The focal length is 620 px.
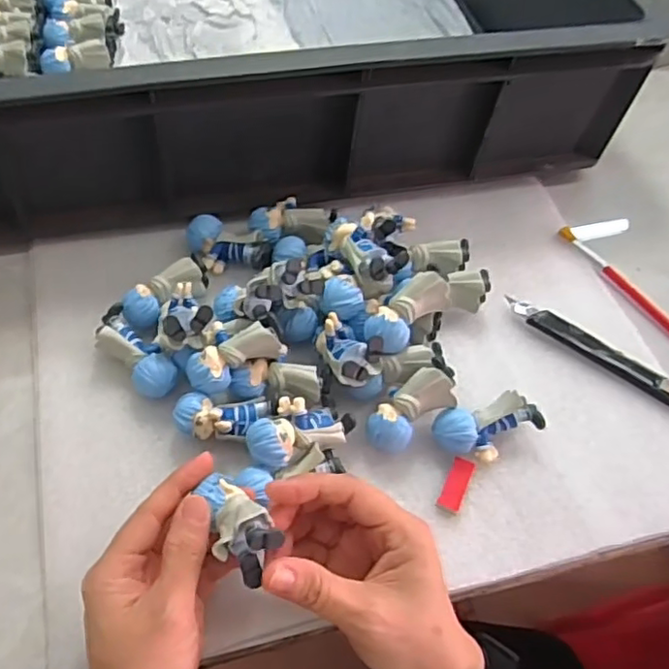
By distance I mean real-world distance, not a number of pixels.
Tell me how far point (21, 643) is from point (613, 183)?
0.548m

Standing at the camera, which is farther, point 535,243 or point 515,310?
point 535,243

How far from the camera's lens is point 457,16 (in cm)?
65.9

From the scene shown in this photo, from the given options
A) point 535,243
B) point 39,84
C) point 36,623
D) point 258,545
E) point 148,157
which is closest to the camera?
point 258,545

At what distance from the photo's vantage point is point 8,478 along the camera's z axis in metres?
0.339

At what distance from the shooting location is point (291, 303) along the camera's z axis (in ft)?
1.302

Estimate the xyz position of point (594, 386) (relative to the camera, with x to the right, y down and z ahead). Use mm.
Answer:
(166, 36, 428)

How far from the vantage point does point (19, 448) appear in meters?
0.350

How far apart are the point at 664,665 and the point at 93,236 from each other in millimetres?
886

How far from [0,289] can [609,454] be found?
41.6cm

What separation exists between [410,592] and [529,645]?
44.5 centimetres

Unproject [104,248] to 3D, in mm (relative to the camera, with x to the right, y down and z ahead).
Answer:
(-170, -61, 441)

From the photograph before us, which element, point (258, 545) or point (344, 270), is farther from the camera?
point (344, 270)

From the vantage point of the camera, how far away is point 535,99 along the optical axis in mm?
470

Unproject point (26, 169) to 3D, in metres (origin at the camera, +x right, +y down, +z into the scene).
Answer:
(-0.212, -0.111, 0.413)

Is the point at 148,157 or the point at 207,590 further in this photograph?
the point at 148,157

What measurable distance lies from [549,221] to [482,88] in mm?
121

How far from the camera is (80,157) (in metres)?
0.413

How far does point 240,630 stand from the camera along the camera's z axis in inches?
12.48

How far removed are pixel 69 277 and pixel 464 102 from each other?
0.992ft

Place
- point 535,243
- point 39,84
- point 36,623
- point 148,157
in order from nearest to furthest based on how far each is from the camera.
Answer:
point 36,623 < point 39,84 < point 148,157 < point 535,243

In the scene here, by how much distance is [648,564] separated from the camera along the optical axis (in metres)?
0.873

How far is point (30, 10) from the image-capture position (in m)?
0.557
